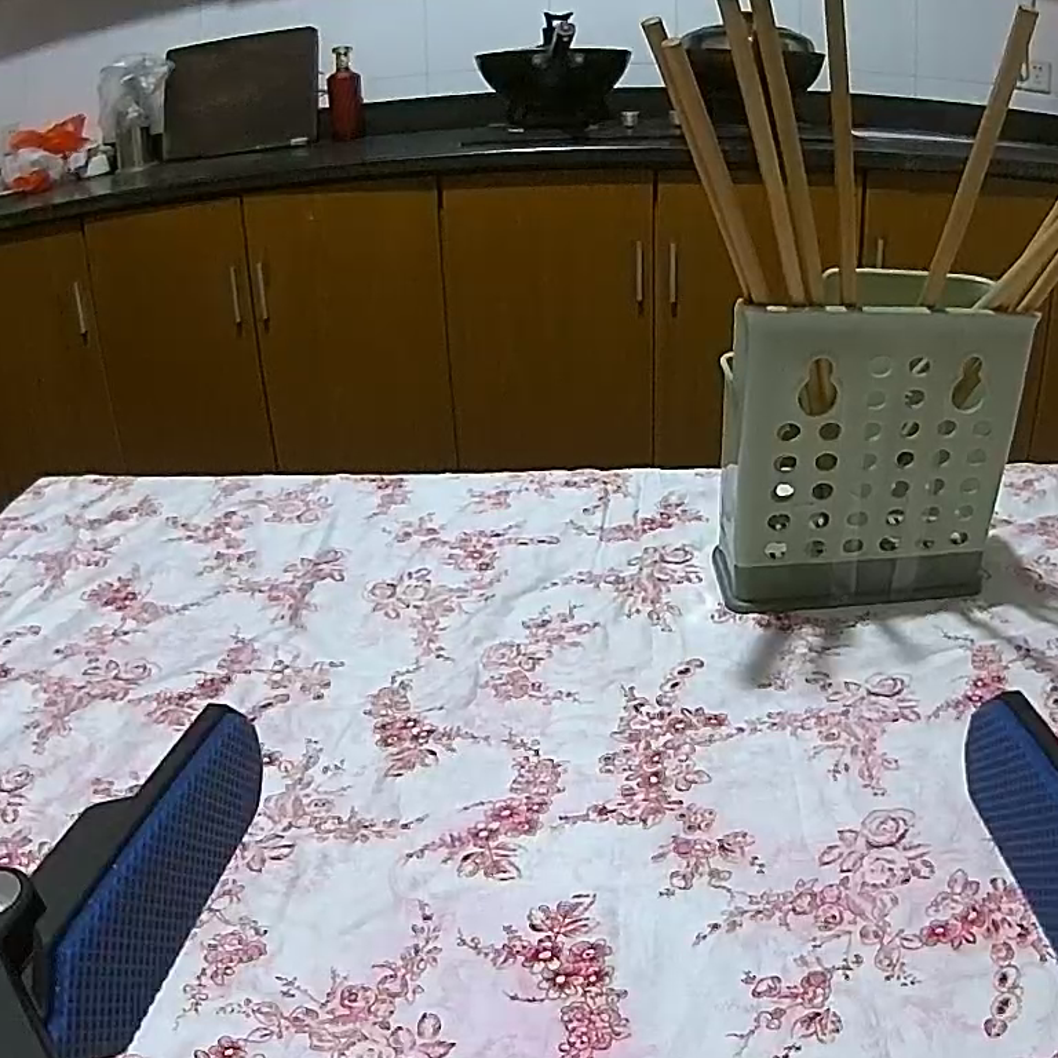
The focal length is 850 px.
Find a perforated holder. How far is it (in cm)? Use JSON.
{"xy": [865, 422], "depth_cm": 34.7}
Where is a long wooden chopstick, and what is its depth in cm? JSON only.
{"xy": [667, 48], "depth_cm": 25.0}
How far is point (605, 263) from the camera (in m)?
1.49
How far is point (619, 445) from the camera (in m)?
1.64
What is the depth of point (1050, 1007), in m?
0.19
